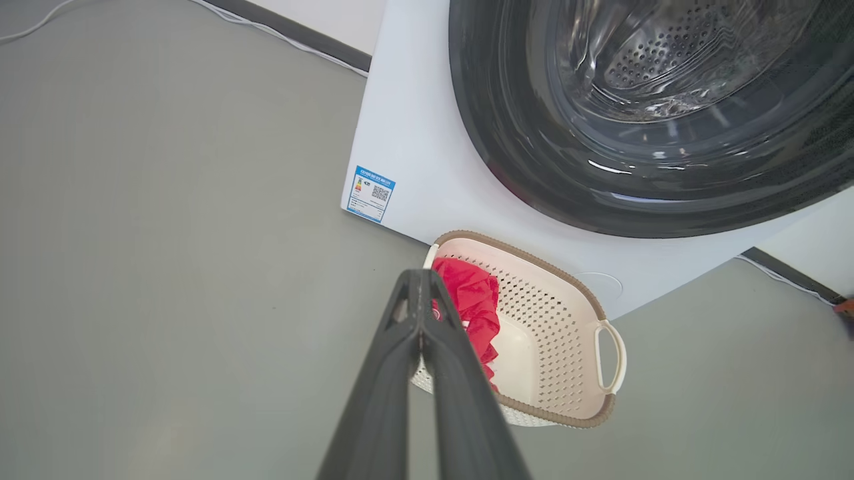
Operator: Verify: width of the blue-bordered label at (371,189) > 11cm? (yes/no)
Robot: No.
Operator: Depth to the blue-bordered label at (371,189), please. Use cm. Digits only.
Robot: 57.5
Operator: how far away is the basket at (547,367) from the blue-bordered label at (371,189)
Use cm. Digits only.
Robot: 43.6
